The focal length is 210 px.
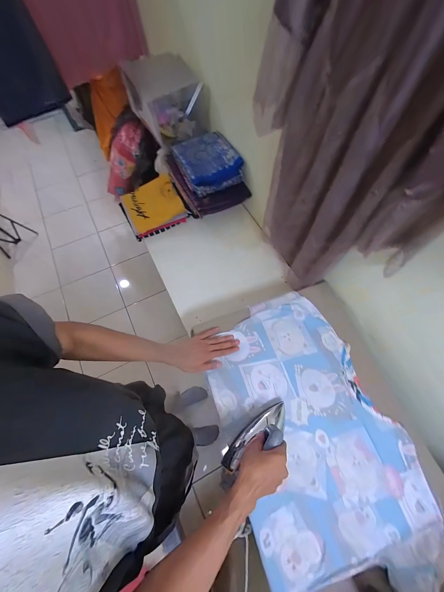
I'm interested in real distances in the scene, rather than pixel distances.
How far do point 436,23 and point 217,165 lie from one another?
2.205 ft

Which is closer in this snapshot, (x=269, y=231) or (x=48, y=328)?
(x=48, y=328)

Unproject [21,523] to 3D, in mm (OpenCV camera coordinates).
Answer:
(-157, 178, 151)

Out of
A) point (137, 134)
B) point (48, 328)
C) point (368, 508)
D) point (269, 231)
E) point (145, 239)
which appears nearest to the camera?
point (48, 328)

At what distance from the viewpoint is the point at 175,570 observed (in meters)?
0.268

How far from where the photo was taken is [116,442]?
0.993 feet

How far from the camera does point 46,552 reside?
166 millimetres

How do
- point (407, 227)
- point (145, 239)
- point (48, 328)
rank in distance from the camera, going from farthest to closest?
point (145, 239) > point (407, 227) > point (48, 328)

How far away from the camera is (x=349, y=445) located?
1.719 feet

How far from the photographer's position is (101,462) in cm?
26.5

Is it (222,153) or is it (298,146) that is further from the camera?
(222,153)

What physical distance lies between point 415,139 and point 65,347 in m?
0.663

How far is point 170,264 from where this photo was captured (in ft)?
3.261

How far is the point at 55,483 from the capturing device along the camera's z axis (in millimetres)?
185

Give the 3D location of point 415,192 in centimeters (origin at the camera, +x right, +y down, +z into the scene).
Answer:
(31.0, -16.4, 36.2)

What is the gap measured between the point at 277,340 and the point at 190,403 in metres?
0.938

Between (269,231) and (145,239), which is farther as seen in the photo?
(145,239)

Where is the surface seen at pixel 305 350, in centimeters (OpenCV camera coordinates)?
(24.8, 16.7, 62.9)

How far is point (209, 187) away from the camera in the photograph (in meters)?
0.890

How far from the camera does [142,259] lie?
5.791 feet

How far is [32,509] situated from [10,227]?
93.42 inches

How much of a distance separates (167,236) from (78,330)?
27.78 inches

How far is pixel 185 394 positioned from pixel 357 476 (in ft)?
3.432
